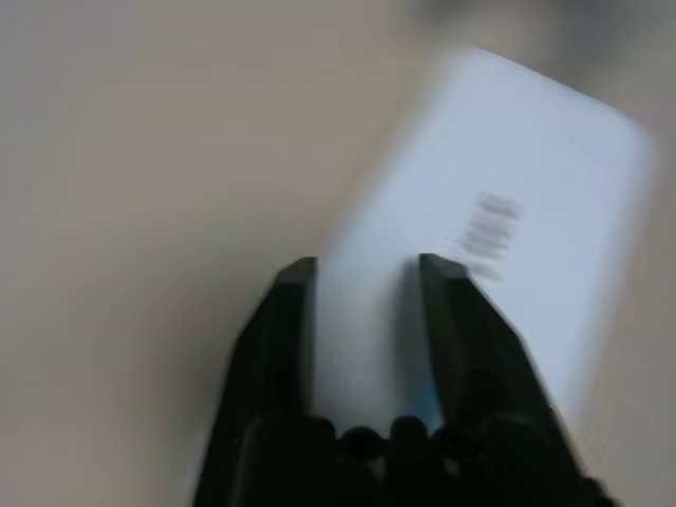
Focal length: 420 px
Comparing how far the surface at column 167, row 444 and the surface at column 661, row 27 are from the camera, the nearer is the surface at column 167, row 444.
The distance between the lens and the surface at column 658, row 396 is 15.3cm.
The camera sees the surface at column 77, row 465 at a depth of 12.6cm.
Relative to the camera, the surface at column 494, row 21 sits at a depth of 21.7cm.
